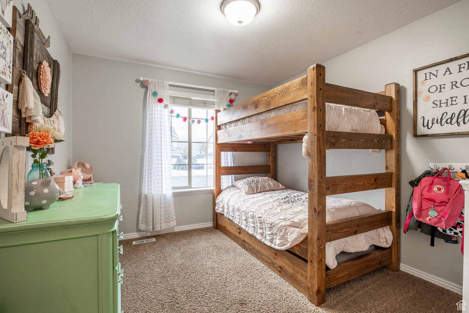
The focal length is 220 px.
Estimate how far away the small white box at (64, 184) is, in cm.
151.9
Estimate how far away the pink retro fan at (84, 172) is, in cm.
246.9
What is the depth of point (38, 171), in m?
1.185
